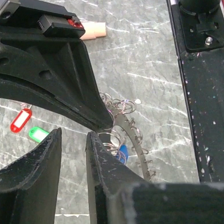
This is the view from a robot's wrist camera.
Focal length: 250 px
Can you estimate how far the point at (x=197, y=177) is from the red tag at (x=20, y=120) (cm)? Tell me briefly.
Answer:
Estimated: 29.5 cm.
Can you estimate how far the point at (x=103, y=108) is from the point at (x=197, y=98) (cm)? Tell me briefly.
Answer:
Estimated: 23.0 cm.
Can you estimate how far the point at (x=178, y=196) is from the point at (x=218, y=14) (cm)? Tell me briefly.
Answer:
Estimated: 48.4 cm.
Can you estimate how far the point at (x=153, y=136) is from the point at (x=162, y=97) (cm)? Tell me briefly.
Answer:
Estimated: 6.8 cm.
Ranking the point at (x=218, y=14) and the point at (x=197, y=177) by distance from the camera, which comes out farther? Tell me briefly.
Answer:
The point at (x=218, y=14) is more distant.
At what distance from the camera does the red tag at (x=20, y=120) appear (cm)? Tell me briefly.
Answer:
42.5 cm from the camera.
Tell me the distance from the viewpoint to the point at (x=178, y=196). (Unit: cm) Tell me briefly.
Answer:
3.4 cm.
